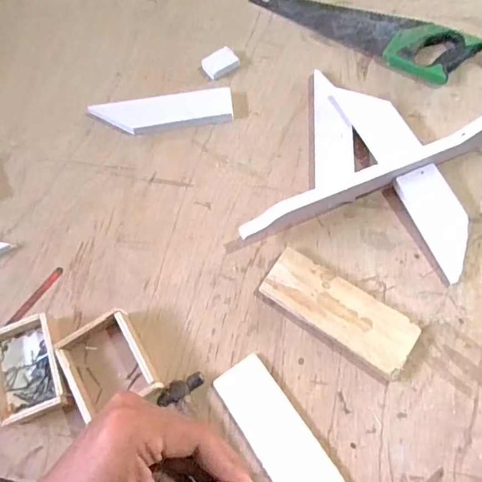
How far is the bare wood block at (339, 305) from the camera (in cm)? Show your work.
Endpoints: (274, 265), (408, 356)
Physical size ≈ 23.8 cm
Size in pixels = √((408 - 274)² + (356 - 265)²) = 162 px
Focal length ≈ 430 px
Depth = focal length × physical size / size in pixels = 430 × 23.8 / 162 = 63.2 cm
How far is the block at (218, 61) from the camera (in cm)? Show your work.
Endpoints: (203, 72), (235, 53)
Physical size ≈ 6.9 cm
Size in pixels = √((235 - 203)² + (72 - 53)²) = 37 px
Depth = focal length × physical size / size in pixels = 430 × 6.9 / 37 = 80.2 cm
